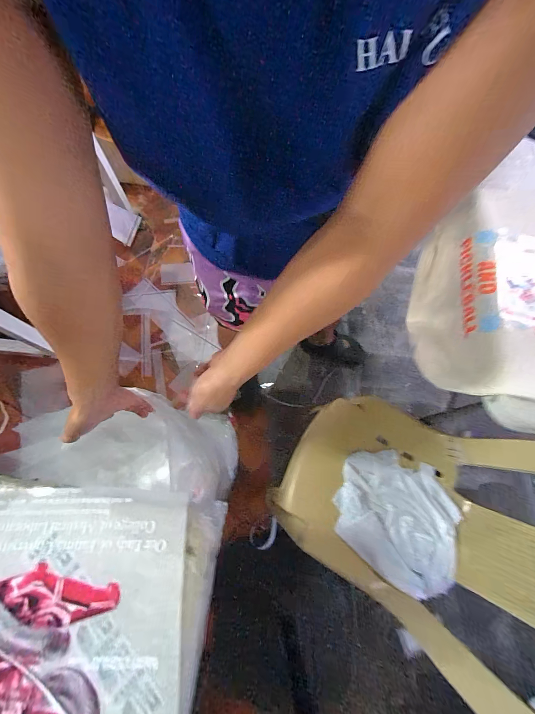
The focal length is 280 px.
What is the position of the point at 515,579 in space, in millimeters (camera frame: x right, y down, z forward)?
(439, 392, 499)

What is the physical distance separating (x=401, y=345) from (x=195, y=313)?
2.989ft

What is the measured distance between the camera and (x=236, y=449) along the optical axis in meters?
1.063

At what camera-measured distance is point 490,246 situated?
1.565 feet

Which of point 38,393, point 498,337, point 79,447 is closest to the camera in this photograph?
point 498,337

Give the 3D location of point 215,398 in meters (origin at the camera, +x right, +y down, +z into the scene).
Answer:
(-0.068, 0.054, 0.369)

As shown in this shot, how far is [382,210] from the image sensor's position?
233mm

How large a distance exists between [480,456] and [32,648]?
92.0 centimetres

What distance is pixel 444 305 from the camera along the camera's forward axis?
1.789 feet

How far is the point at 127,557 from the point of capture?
32.2cm

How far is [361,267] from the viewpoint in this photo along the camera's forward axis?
26.3 centimetres

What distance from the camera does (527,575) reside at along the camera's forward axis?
48.2cm

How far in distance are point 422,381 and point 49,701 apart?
3.878 ft

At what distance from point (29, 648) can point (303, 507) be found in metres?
0.476

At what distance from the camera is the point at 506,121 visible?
17.8 centimetres

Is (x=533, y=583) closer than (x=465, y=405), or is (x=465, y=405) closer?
(x=533, y=583)

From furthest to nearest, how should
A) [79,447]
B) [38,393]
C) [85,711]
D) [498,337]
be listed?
[38,393], [79,447], [498,337], [85,711]

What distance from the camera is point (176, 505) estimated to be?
13.46 inches

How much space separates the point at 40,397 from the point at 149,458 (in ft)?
2.550

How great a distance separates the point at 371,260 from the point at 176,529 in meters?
0.358

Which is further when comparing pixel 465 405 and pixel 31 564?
pixel 465 405

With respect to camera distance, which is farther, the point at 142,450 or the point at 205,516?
the point at 142,450

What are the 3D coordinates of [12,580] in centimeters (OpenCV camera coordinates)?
(-28.3, 24.8, 31.4)
